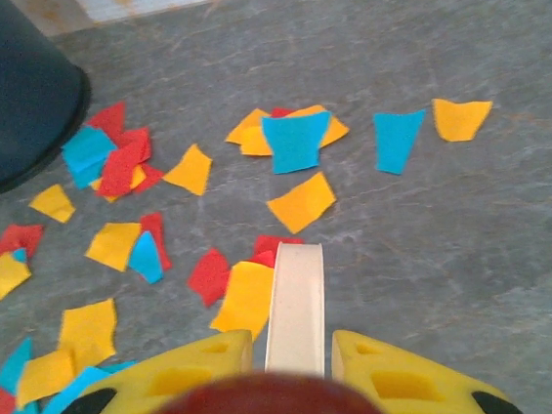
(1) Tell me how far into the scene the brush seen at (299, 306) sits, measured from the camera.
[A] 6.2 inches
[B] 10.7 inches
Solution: A
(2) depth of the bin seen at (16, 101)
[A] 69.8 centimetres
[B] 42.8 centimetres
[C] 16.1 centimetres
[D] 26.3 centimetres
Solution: B
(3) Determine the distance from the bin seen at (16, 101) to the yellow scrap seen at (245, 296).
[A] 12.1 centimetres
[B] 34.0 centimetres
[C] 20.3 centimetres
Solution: B
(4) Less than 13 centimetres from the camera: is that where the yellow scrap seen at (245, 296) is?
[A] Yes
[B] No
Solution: B
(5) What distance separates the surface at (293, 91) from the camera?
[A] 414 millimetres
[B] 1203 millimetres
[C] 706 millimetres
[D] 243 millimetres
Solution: A
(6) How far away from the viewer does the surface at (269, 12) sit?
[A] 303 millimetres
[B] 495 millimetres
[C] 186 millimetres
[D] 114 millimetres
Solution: B
